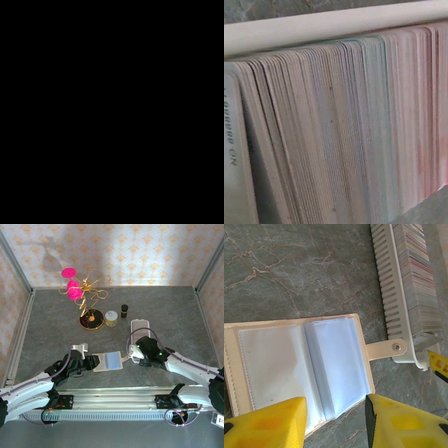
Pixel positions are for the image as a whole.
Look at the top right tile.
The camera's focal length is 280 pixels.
Operator: How far away from the viewer does point (x=261, y=119) sit? Answer in inches. Round it.
Robot: 3
Operator: From the camera's point of view, is point (x=419, y=180) or point (x=227, y=49) farther away?
Robot: point (x=419, y=180)
Operator: In three-dimensional space, how far apart are point (x=374, y=91) and point (x=227, y=49)? Answer in inches. Round it.
Robot: 2
